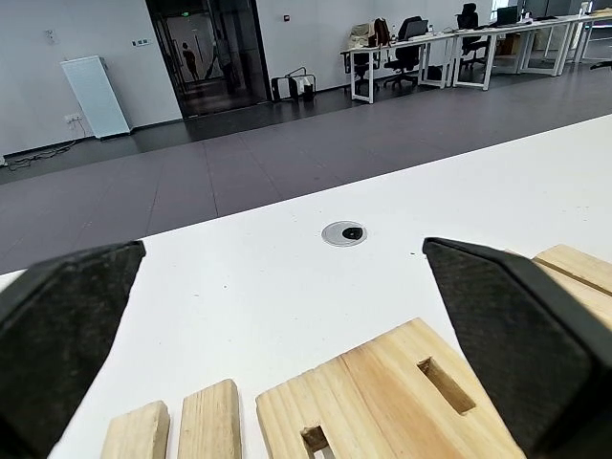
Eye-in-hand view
Under 20 inches from the camera, the point at (472, 386)? Yes or no?
Answer:
yes
Need the closer of the point at (187, 388) and the point at (421, 275) to the camera. Reply in plain English.
Answer:
The nearer one is the point at (187, 388).
Tell me the distance from the viewpoint to the point at (344, 231). Reply in plain English.
Answer:
16.5 inches, roughly.
Say the depth of the point at (251, 420). Reply in plain English.
Answer:
It's about 8.2 inches away.
If I'm looking through this camera, how far away is the point at (227, 309)? Reply in plain English.
Answer:
Looks like 12.4 inches.
Report the depth value at the point at (216, 335). Reply in plain English.
Answer:
Close to 11.3 inches.
Give me the direct distance from the point at (251, 420) to the point at (421, 275). Reply in plain English.
Answer:
That's roughly 8.7 inches.
